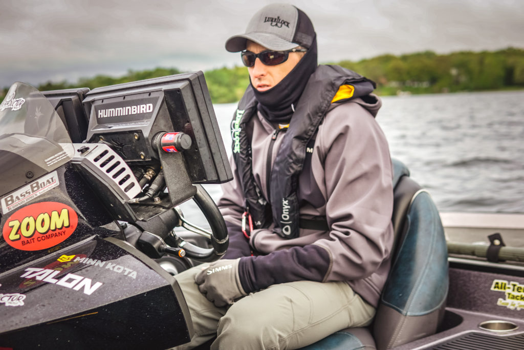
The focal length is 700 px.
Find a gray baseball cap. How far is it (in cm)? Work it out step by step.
Pixel: (276, 28)
Edges: (225, 41), (311, 23)
Span in pixels = √((311 − 225)² + (41 − 23)²) = 88 px
True span ≈ 24.6 cm
Distance = focal length × true span / span in pixels = 700 × 24.6 / 88 = 195.7 cm
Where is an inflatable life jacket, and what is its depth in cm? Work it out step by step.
Pixel: (290, 145)
Edges: (252, 216), (334, 66)
Span in pixels = √((334 − 252)² + (216 − 66)²) = 171 px
True span ≈ 46.1 cm
Distance = focal length × true span / span in pixels = 700 × 46.1 / 171 = 188.7 cm
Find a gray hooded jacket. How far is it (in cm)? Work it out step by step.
Pixel: (323, 194)
Edges: (283, 282), (373, 95)
Span in pixels = √((373 − 283)² + (282 − 95)²) = 208 px
True span ≈ 53.4 cm
Distance = focal length × true span / span in pixels = 700 × 53.4 / 208 = 179.7 cm
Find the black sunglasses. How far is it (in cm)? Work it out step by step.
Pixel: (267, 57)
Edges: (242, 60), (306, 50)
Span in pixels = √((306 − 242)² + (60 − 50)²) = 65 px
True span ≈ 17.9 cm
Distance = focal length × true span / span in pixels = 700 × 17.9 / 65 = 192.8 cm
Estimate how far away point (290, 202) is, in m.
1.89
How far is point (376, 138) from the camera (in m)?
1.83
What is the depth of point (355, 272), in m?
1.79
